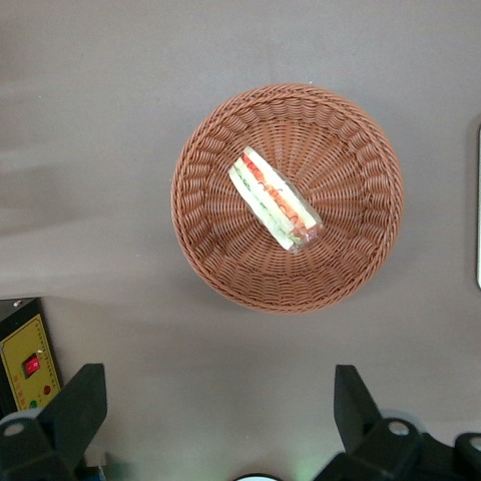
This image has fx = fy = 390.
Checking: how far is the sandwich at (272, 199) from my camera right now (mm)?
About 451 mm from the camera.
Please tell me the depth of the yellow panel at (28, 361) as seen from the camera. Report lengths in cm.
The camera is 56.1 cm from the yellow panel at (28, 361).
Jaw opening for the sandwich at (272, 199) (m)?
0.053 m, roughly.
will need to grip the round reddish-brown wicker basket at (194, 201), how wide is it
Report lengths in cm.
I'd say 28.9 cm.
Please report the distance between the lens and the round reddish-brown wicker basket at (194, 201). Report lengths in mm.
Roughly 522 mm.
